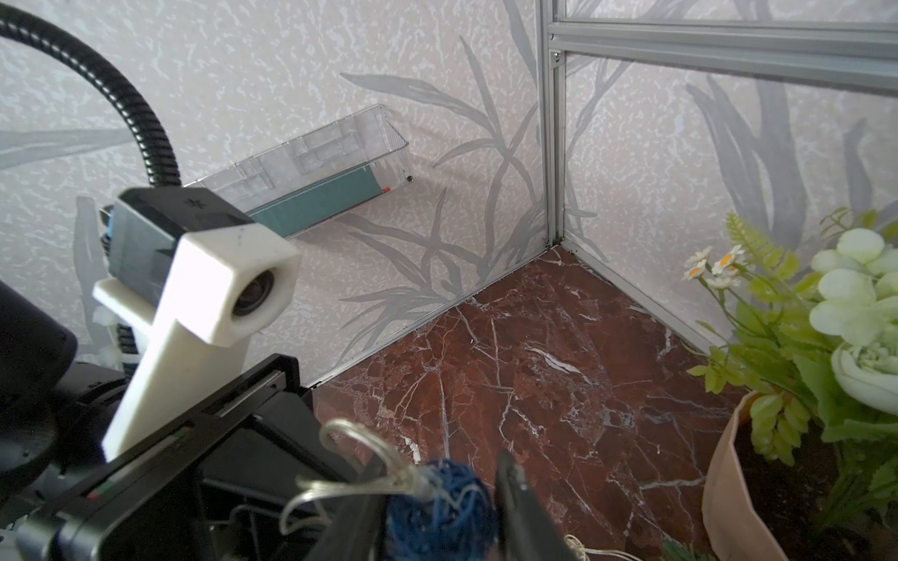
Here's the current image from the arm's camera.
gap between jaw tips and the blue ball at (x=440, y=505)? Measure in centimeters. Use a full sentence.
The gap between the jaw tips and the blue ball at (x=440, y=505) is about 1.6 centimeters.

